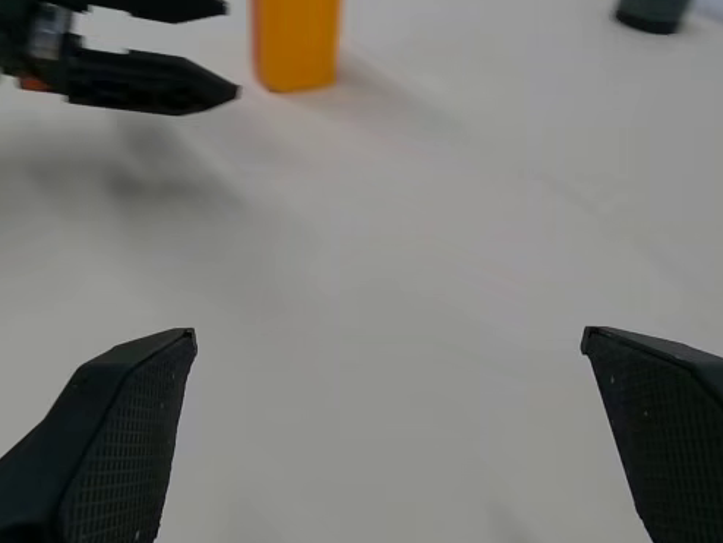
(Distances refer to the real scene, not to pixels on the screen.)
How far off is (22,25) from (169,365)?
23.7cm

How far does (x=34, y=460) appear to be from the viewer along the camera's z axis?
0.195 feet

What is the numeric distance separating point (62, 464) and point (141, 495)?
0.017 m

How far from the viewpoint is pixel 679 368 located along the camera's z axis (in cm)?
7.8

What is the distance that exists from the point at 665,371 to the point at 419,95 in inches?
14.97

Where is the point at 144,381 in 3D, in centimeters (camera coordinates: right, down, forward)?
(-3.0, 1.5, 7.7)

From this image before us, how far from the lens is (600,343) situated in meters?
0.101

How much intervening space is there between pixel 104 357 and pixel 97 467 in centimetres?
2.2

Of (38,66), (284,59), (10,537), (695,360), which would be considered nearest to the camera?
(10,537)

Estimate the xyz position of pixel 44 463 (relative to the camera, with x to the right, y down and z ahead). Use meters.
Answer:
(-0.034, 0.021, 0.059)

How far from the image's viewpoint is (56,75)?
0.844 ft

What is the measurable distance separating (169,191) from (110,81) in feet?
0.223

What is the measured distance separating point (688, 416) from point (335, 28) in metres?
0.378

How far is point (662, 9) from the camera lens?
55.9 centimetres

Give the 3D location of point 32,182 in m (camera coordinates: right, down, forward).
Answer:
(-0.182, -0.050, 0.309)

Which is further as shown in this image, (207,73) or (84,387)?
(207,73)

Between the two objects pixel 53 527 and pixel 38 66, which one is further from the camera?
pixel 38 66

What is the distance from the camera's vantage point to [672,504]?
0.079 meters

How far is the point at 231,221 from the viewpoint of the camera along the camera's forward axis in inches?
11.92

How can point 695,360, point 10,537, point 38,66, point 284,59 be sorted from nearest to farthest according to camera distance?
point 10,537 → point 695,360 → point 38,66 → point 284,59

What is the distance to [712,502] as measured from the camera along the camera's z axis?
0.071 m

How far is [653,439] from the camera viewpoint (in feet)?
0.275

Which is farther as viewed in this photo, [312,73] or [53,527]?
[312,73]
